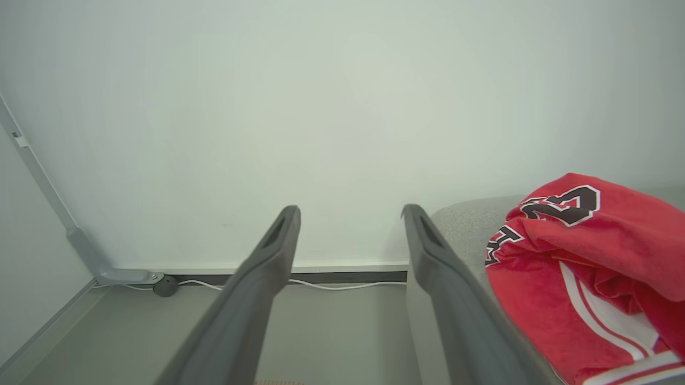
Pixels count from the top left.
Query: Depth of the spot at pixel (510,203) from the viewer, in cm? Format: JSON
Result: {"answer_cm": 39}
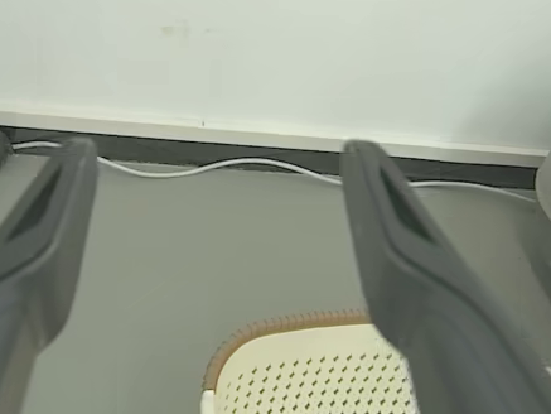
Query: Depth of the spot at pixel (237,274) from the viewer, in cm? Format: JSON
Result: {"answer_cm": 66}
